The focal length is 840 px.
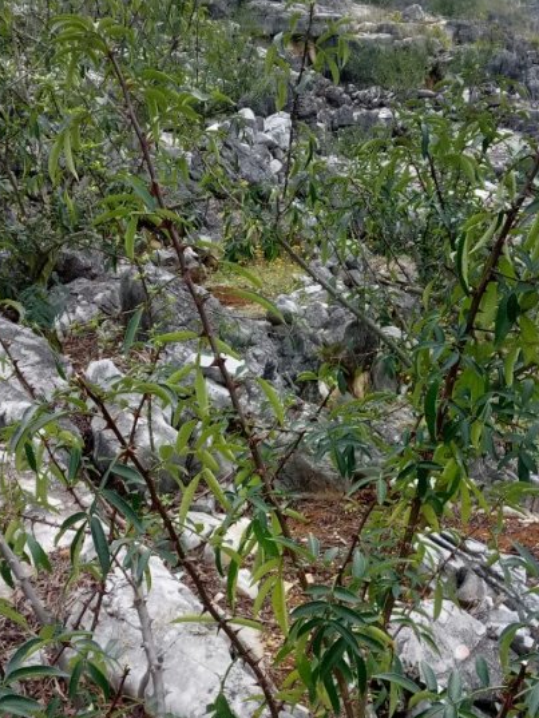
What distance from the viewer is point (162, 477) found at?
147 inches

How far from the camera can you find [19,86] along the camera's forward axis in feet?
18.7

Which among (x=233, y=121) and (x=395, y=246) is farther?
(x=395, y=246)

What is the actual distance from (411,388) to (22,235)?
14.6ft

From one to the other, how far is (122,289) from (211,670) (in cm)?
372

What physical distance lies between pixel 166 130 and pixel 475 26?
27.7 meters

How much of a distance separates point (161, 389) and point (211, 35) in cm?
451

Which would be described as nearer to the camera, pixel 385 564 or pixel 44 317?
pixel 385 564

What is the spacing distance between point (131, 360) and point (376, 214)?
2.19 meters

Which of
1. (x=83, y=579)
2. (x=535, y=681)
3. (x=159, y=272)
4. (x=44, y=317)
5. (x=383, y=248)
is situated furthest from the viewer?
(x=159, y=272)

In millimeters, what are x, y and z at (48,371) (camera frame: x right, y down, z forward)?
(-1266, 84, 4928)

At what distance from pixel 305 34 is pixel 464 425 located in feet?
4.39

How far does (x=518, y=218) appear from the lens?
1374mm

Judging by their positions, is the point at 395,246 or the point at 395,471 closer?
the point at 395,471

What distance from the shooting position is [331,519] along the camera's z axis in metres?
4.31

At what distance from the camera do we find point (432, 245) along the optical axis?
13.1 feet

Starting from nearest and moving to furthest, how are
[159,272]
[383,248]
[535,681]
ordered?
[535,681]
[383,248]
[159,272]

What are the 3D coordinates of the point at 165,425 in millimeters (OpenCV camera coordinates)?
(-503, 332, 4089)

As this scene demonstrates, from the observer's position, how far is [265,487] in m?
1.57

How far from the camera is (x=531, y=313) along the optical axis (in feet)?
5.46

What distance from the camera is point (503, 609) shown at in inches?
137

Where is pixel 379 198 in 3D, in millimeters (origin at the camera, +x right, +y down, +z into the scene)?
(429, -610, 3364)

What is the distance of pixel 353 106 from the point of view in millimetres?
18191
